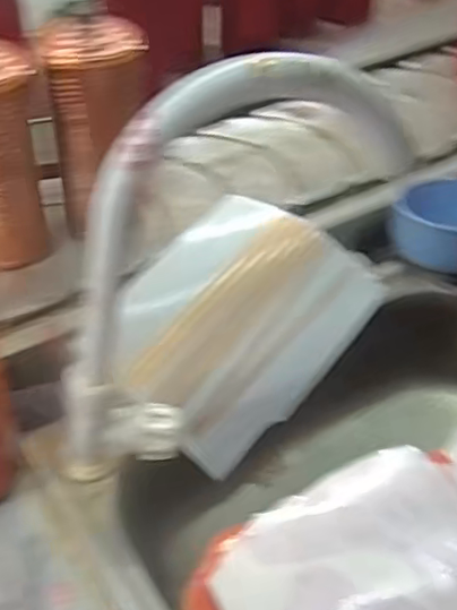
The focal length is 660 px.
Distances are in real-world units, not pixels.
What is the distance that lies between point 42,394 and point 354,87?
319 mm

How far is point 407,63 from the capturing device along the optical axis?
0.91m

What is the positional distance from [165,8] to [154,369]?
0.46 m

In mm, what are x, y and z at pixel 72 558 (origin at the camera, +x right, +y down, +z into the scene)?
(-109, 178, 435)

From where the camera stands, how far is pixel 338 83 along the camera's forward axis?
13.55 inches

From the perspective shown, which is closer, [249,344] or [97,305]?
[97,305]

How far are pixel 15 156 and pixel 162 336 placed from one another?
18.7 centimetres

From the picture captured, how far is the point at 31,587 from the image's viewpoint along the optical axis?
422 mm

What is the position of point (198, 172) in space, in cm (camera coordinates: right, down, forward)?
(-3.5, -13.7, 73.2)

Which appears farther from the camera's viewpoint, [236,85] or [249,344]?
[249,344]

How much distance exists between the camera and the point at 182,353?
560 millimetres

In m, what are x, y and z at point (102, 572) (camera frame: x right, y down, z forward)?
(-0.087, 0.185, 0.428)

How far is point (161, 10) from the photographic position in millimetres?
786

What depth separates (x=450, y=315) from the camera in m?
0.66

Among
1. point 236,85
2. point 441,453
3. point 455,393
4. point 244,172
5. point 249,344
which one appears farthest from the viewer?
point 244,172

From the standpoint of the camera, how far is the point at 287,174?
0.72 metres

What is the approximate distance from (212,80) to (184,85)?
0.01m

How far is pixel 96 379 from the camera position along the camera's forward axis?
426mm

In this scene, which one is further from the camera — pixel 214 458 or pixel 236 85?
pixel 214 458

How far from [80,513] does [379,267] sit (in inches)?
15.28

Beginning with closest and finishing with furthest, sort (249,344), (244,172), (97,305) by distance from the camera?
(97,305) < (249,344) < (244,172)

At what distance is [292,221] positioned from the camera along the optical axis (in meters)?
0.63

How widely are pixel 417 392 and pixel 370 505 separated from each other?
0.739ft
